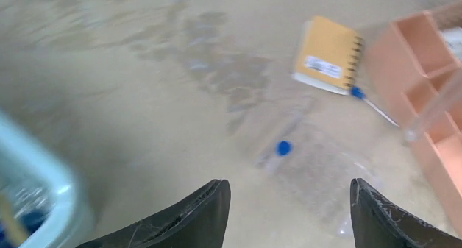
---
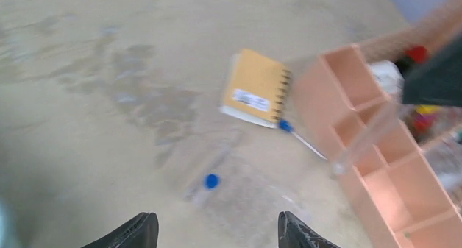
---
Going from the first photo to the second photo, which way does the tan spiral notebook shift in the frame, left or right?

left

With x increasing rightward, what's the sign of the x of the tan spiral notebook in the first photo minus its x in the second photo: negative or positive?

positive

